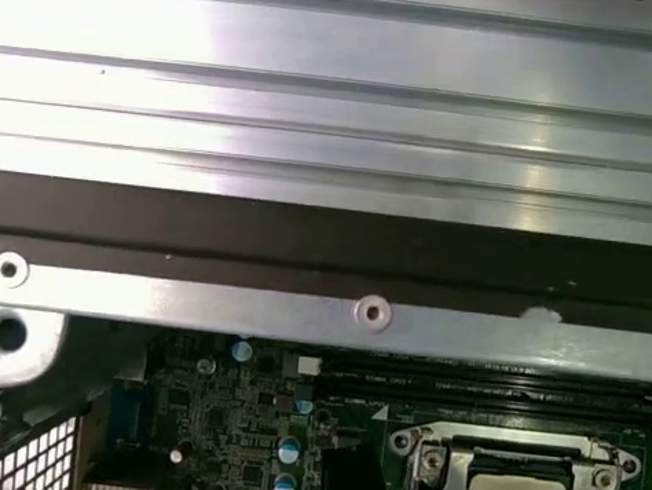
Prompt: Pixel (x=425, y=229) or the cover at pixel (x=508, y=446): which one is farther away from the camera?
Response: The cover at pixel (x=508, y=446).

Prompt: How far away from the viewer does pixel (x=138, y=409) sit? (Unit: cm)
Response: Approx. 21.4 cm.

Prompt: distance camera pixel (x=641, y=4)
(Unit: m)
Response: Approx. 0.254 m.

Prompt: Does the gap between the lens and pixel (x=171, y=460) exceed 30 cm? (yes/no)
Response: No.

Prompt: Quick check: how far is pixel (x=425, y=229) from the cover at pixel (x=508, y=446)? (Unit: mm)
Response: Approx. 177 mm.

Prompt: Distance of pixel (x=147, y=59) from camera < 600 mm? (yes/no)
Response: Yes.

